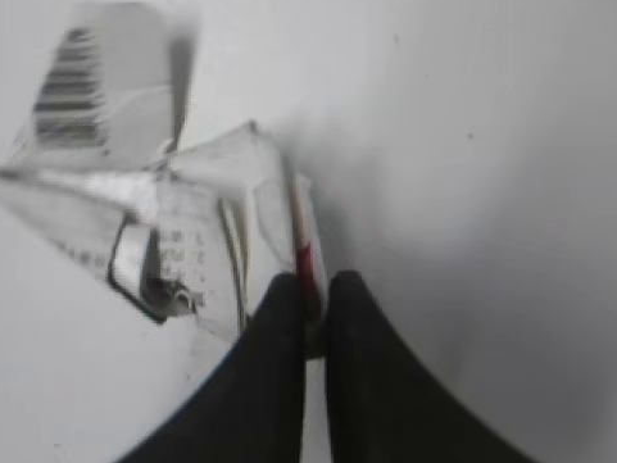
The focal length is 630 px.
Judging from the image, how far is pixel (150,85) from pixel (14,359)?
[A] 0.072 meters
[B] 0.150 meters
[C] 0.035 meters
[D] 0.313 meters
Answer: A
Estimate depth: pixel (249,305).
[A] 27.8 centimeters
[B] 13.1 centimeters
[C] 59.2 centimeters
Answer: B
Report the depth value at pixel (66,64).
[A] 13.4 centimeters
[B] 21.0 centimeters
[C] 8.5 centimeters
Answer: A
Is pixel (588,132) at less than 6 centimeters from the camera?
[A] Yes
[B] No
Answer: B
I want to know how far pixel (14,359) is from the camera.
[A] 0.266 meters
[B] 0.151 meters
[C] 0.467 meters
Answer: B
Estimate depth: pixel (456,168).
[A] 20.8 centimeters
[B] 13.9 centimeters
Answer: B
